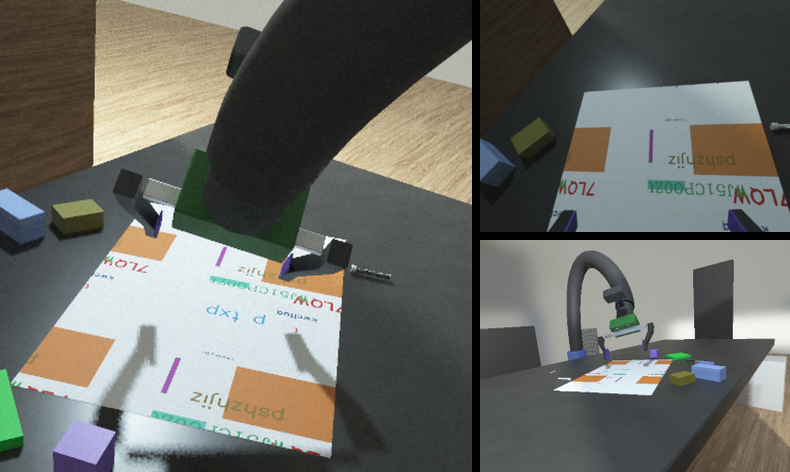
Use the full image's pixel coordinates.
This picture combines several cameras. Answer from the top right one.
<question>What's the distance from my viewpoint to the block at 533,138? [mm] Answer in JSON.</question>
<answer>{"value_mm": 217}</answer>
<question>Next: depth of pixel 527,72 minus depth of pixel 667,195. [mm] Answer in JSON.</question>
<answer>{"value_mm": 381}</answer>
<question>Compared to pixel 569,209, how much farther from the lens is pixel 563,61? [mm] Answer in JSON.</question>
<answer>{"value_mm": 125}</answer>
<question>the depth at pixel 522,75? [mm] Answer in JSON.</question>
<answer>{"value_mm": 542}</answer>
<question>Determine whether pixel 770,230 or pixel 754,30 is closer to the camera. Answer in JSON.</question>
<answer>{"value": "pixel 770,230"}</answer>
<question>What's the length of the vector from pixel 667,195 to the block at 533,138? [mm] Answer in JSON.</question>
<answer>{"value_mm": 163}</answer>
